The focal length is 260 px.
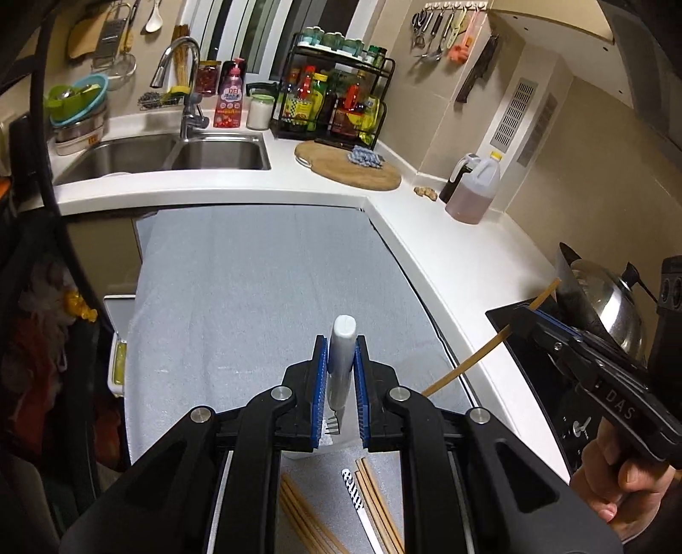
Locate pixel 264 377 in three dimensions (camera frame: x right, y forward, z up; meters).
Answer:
(-0.100, 0.316, -0.131)

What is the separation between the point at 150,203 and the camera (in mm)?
451

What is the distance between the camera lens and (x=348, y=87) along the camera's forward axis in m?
0.81

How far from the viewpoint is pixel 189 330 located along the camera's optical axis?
32.4 cm

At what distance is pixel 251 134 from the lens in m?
0.82

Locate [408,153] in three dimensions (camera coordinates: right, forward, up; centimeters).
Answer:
(23.3, 81.7, 43.0)

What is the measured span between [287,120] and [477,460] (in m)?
0.99

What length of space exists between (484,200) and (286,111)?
2.403ft

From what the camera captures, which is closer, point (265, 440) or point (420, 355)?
point (265, 440)

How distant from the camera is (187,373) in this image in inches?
11.06

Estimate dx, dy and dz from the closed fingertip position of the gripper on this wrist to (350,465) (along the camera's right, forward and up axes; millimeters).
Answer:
(11, 131, -197)

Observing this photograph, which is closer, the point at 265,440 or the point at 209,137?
the point at 265,440

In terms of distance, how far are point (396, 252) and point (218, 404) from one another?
45.0 cm

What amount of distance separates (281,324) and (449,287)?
0.32 metres

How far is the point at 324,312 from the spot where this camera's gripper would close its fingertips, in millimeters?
292

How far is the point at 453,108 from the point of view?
2.050ft

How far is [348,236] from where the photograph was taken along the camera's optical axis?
577 mm

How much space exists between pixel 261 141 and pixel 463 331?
0.84 metres

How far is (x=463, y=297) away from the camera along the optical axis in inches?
18.75

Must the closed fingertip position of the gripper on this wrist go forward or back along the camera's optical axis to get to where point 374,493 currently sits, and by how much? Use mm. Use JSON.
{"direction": "forward", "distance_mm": 106}

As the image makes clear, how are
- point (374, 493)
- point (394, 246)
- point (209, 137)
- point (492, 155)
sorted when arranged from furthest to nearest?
point (209, 137)
point (492, 155)
point (394, 246)
point (374, 493)

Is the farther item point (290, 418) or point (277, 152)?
point (277, 152)

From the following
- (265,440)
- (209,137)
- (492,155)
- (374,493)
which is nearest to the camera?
(265,440)

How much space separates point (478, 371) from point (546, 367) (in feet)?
0.67

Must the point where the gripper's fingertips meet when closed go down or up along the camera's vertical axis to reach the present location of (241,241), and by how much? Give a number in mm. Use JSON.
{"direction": "up", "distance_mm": 103}

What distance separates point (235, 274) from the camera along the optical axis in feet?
1.37

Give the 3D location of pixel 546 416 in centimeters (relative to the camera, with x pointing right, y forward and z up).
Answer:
(36.4, 30.8, -24.9)
